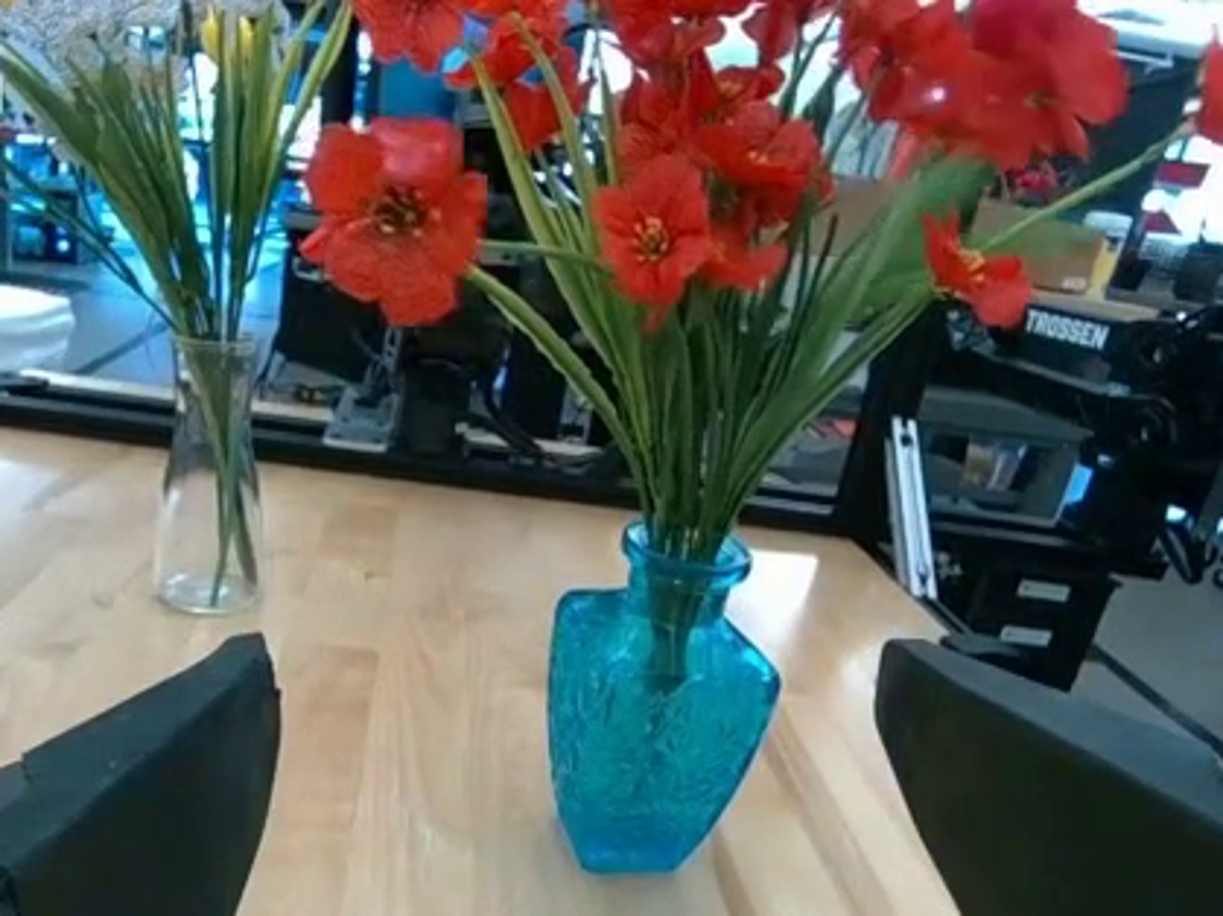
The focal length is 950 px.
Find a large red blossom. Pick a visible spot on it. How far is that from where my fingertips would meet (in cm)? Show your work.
Where the fingertips would meet: pixel (582, 700), depth ≈ 11.0 cm
Large red blossom: pixel (401, 202), depth ≈ 24.9 cm
Forward = object depth − fingertip depth = 24.9 − 11.0 = 13.9 cm
Right of the fingertips ≈ -3.5 cm
Down from the fingertips ≈ -10.7 cm
Distance = √(forward² + right² + down²) = √(13.9² + (-3.5)² + (-10.7)²) = 17.9 cm
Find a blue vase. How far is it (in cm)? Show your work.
Position in the image: (666, 684)
Edge pixels: (550, 697), (774, 697)
Size in the image = 774 − 550 = 224 px
Actual size ≈ 7.9 cm
Depth = focal length × actual size / size in the image = 950 × 7.9 / 224 = 33.5 cm
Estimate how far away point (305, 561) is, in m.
0.582
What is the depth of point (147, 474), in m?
0.680
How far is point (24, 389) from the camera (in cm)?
76.8
